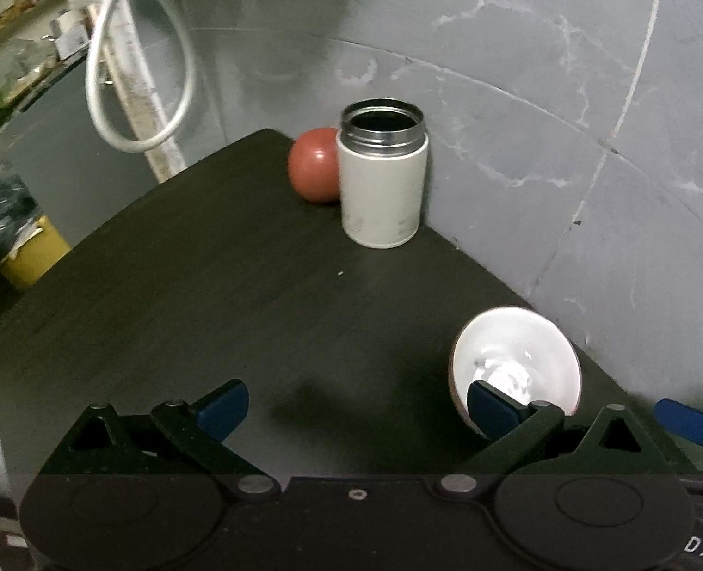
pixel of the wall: (563, 121)
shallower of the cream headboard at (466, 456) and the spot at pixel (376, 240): no cream headboard in this image
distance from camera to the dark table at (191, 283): 27.6 cm
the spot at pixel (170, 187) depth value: 36.2 cm
